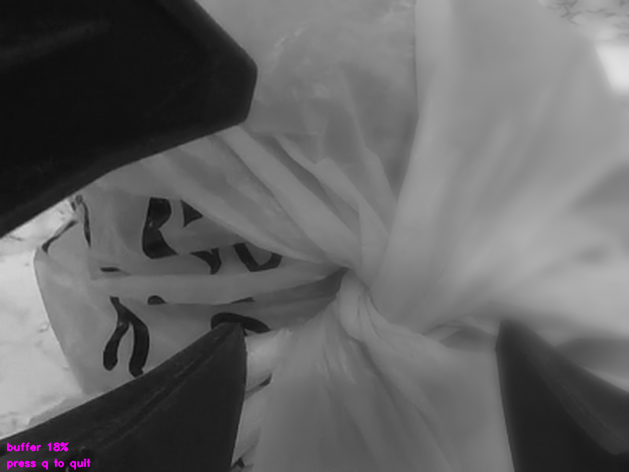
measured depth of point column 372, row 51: 0.16 m.
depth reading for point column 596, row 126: 0.17 m.
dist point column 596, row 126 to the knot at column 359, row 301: 0.08 m.
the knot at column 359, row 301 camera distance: 0.15 m.
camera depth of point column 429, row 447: 0.15 m.
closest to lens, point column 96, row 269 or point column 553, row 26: Point column 553, row 26.
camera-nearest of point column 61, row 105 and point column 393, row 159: Point column 61, row 105.
